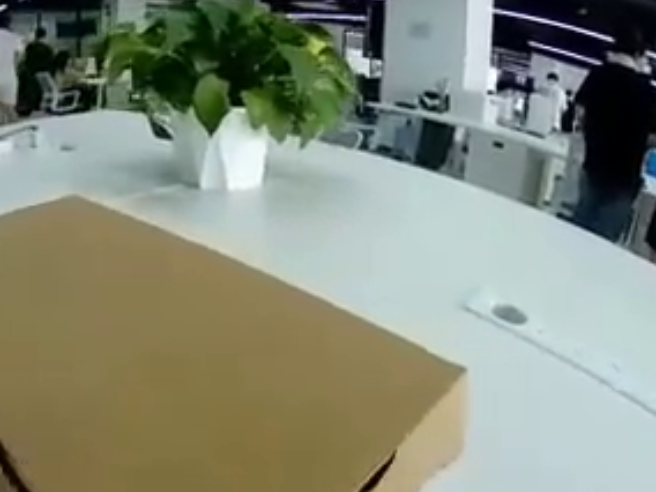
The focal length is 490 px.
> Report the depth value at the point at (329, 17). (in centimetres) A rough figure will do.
621 centimetres
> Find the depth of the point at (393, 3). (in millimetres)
5248 millimetres
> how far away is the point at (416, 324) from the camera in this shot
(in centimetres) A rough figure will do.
41 centimetres
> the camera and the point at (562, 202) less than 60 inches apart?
Nope
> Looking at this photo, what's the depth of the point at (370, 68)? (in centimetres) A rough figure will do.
569 centimetres
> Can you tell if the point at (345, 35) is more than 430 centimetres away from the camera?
Yep
